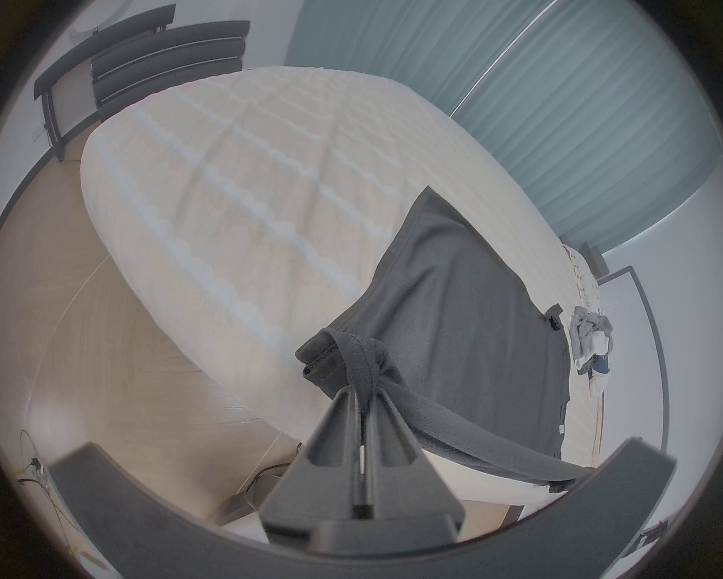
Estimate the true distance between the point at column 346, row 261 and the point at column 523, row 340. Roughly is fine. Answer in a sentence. Going straight from the point at column 346, row 261 to the point at column 523, row 340 covers 312 millimetres.
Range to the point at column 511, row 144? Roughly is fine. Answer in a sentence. The distance from the camera to the point at column 511, row 144 is 949 millimetres.
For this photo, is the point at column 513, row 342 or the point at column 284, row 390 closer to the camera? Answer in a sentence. Out of the point at column 513, row 342 and the point at column 284, row 390, closest to the camera is the point at column 284, row 390.
